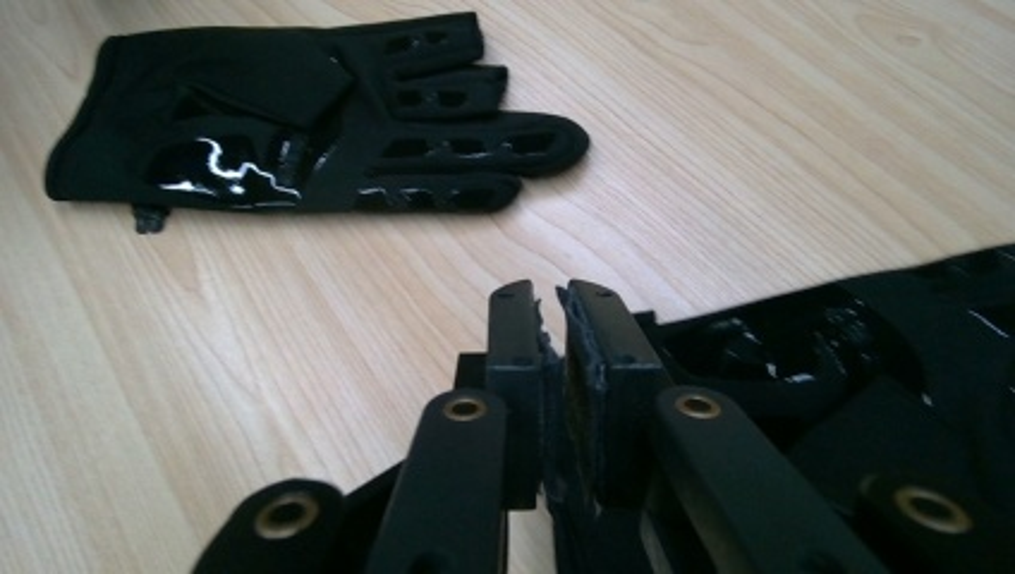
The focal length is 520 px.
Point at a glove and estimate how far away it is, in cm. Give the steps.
Position in the image: (238, 118)
Opposite edges: (62, 137), (497, 109)
Size in pixels = √((497 - 62)² + (137 - 109)²) = 436 px
Physical size ≈ 18.5 cm
Distance = focal length · physical size / size in pixels = 520 · 18.5 / 436 = 22.1 cm
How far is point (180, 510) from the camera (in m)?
0.170
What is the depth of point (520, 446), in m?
0.079
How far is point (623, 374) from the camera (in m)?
0.076
